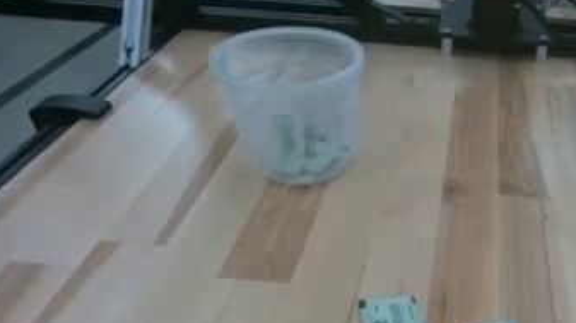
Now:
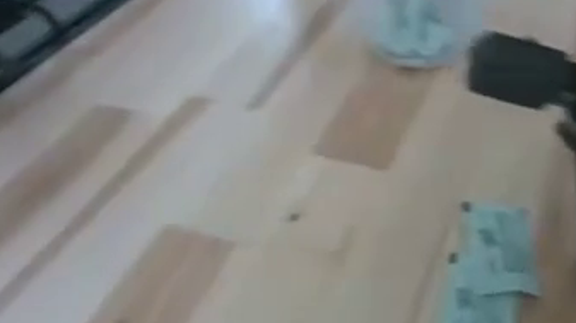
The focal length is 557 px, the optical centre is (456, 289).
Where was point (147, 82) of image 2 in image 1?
[57, 235]
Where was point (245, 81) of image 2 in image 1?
[150, 219]
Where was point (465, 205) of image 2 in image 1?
[361, 303]
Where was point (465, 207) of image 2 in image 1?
[362, 304]
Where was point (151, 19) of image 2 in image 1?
[56, 174]
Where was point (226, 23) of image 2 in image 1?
[129, 167]
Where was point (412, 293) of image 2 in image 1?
out of view
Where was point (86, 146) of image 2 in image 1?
[0, 304]
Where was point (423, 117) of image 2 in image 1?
[318, 228]
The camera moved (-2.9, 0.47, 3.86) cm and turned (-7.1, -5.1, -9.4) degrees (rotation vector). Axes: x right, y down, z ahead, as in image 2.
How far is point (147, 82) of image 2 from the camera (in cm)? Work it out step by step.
In image 1: (57, 235)
Lens distortion: small
Corrected for the turn = (57, 235) rotated by (7.1, 5.1, 9.4) degrees = (137, 110)
Shift in y = 110 - 82 = 28 px
Pixels from centre = 110 - 289 = -179 px
Depth = (focal length * move down - pixels from centre * move ahead) / shift = (557 * 0.47 - (-179) * 3.86) / 28 = (261.79 - (-690.94)) / 28 = 952.73 / 28 = 34.0 cm
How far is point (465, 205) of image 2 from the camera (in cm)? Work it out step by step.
In image 1: (361, 303)
Lens distortion: small
Corrected for the turn = (361, 303) rotated by (7.1, 5.1, 9.4) degrees = (415, 223)
Shift in x = 415 - 465 = -50 px
Pixels from centre = 415 - 456 = -41 px
Depth = (focal length * move right - pixels from centre * move ahead) / shift = (557 * (-2.9) - (-41) * 3.86) / (-50) = (-1615.3 - (-158.26)) / (-50) = -1457.04 / (-50) = 29.1 cm
